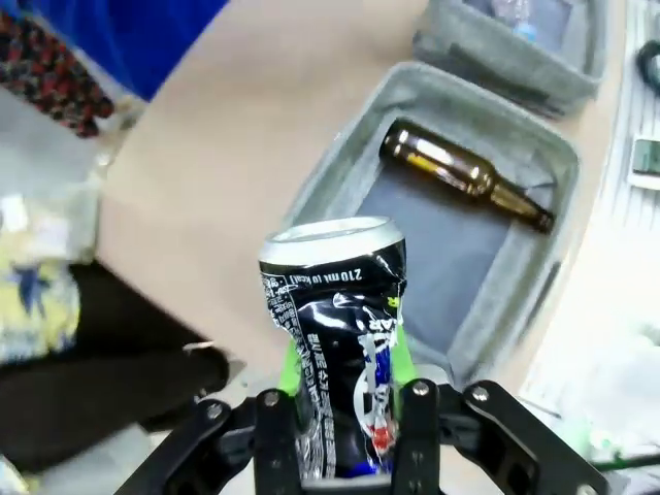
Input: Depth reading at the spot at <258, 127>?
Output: 44.4cm
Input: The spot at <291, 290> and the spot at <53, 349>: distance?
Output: 42.1cm
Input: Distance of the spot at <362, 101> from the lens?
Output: 43.0cm
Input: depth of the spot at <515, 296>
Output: 35.0cm
